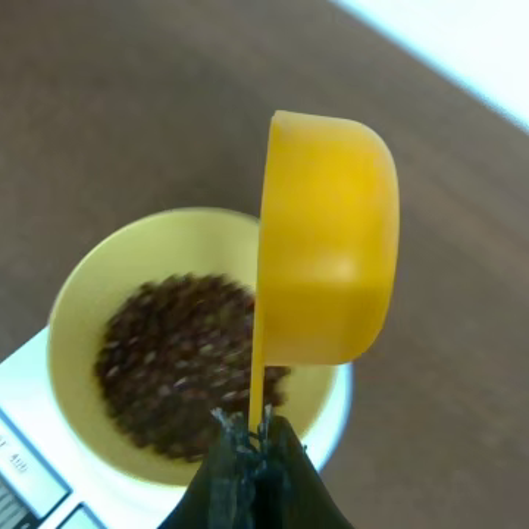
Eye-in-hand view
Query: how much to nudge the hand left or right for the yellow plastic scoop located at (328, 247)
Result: 1.5 centimetres right
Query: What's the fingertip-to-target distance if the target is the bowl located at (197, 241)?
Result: About 15.0 centimetres
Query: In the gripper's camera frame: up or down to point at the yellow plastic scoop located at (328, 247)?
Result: Up
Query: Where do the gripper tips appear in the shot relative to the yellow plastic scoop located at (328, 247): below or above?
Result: Below
